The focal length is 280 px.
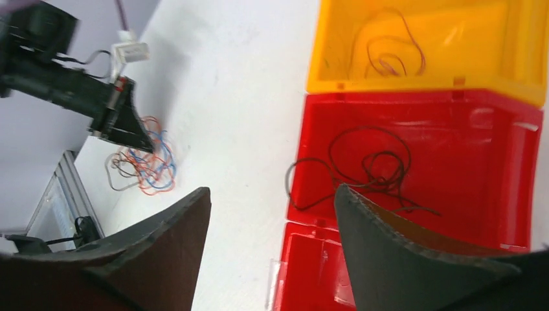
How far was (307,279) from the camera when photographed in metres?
0.29

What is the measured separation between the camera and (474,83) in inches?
7.72

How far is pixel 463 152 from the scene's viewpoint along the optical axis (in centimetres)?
25.8

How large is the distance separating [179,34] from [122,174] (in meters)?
0.29

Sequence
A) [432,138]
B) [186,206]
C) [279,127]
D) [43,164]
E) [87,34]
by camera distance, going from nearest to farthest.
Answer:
1. [186,206]
2. [432,138]
3. [279,127]
4. [87,34]
5. [43,164]

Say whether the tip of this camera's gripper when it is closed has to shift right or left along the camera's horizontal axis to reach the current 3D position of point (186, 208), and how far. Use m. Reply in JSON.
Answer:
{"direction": "left", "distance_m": 0.033}

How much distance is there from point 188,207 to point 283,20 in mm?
356

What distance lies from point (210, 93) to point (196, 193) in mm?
349

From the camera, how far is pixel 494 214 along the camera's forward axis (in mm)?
219

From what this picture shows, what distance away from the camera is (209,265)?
403mm

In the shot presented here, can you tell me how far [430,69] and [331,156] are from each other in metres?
0.13

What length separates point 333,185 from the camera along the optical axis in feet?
0.97

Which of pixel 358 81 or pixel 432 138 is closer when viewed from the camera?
pixel 358 81

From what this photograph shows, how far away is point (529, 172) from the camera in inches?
8.25

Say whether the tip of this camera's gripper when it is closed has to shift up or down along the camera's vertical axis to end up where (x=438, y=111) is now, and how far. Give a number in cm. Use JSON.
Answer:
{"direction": "up", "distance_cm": 5.5}

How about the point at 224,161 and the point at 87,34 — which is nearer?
the point at 224,161

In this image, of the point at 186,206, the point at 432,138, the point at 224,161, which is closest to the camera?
the point at 186,206

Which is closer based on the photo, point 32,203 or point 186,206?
point 186,206

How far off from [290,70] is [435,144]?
20.0cm

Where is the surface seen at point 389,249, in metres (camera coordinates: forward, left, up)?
(0.078, -0.032, -0.026)

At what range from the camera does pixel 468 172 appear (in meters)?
0.25

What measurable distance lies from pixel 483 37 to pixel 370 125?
128 millimetres

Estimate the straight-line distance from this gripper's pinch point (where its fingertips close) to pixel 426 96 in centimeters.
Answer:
14.8

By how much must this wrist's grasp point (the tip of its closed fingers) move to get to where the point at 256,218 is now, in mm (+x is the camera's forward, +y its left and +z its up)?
(223, 24, -62)

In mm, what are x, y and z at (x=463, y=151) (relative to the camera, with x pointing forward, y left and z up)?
(259, -176, 6)

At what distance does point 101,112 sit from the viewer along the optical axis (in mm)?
402

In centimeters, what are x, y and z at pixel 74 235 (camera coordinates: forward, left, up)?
(58.3, 42.2, -16.3)
